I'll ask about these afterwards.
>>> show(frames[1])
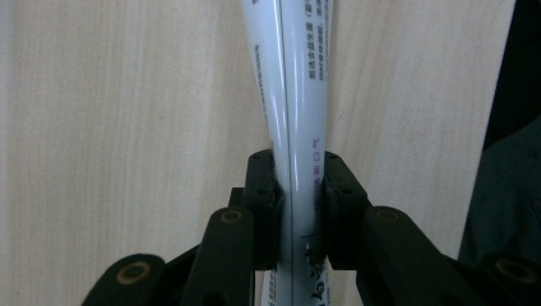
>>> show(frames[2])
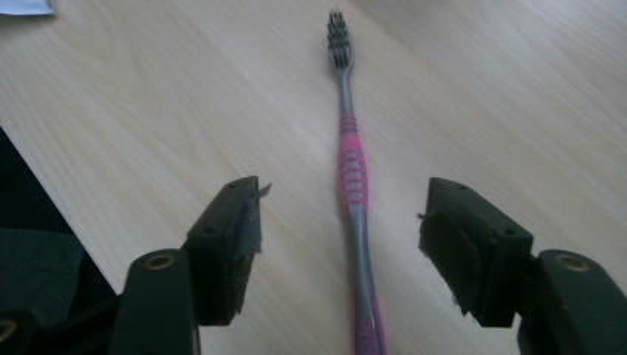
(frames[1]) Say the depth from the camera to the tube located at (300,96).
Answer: roughly 7.5 centimetres
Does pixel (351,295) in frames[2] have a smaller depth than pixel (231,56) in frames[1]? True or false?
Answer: false
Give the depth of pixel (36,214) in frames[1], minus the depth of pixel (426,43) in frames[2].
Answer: -6.3 centimetres
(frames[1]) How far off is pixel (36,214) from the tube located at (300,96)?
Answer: roughly 12.2 centimetres
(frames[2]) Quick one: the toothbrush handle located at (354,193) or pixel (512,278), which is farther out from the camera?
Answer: the toothbrush handle located at (354,193)
